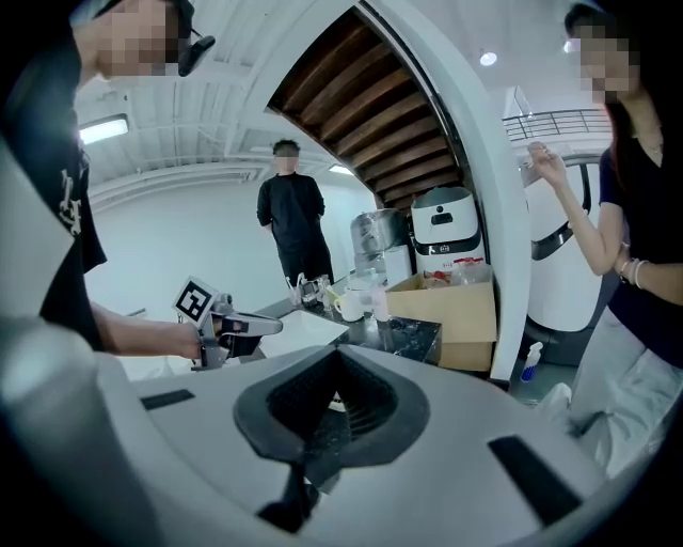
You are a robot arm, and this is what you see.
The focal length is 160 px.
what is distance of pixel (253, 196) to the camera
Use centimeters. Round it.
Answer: Somewhere near 239 cm.
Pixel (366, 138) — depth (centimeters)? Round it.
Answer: Around 152 cm.
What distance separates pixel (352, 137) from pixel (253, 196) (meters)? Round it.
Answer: My estimate is 1.84 m.
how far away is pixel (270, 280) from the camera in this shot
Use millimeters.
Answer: Roughly 2572 mm.
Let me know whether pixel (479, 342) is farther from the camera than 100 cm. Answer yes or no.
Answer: no
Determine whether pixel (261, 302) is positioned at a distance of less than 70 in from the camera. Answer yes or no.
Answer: no
